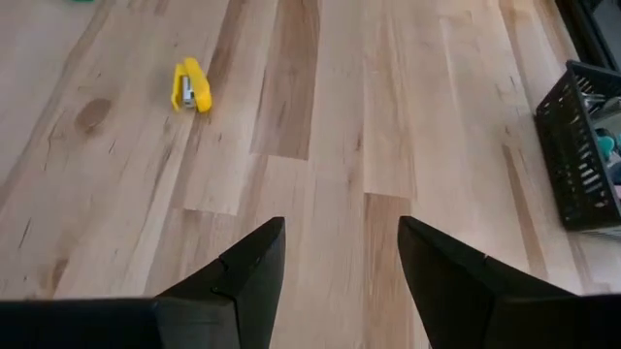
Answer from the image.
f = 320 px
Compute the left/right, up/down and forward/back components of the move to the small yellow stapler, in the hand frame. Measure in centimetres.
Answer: 10.2 to the left, then 2.9 up, then 13.6 forward
